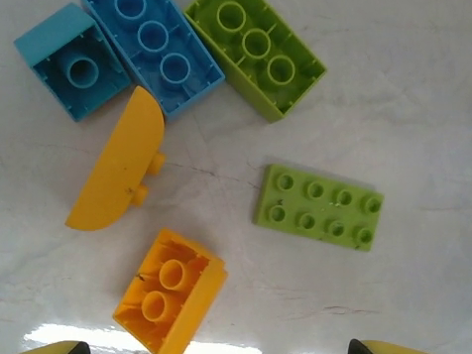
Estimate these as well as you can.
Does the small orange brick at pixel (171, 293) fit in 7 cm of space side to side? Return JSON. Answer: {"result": true}
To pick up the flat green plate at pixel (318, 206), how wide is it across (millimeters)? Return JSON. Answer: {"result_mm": 32}
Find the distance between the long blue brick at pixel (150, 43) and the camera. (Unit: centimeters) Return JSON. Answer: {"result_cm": 16.9}
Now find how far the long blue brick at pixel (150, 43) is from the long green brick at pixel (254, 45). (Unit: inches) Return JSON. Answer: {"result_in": 1.9}
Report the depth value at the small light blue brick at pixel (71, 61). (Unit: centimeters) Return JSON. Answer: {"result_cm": 15.7}
